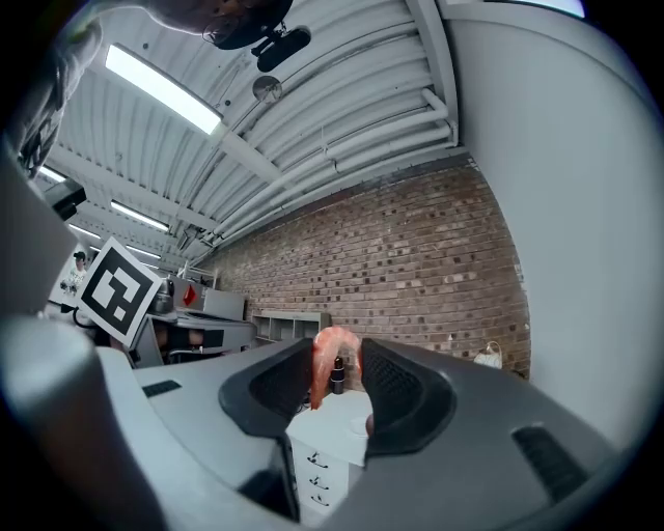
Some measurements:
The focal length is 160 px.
1. distance from camera to the point at (349, 301)?
1.16m
2. Please report the distance between the lens and the pink shrimp at (329, 363).
0.11m
3. how far away is the point at (302, 258) from the camera in this shot
1.53m
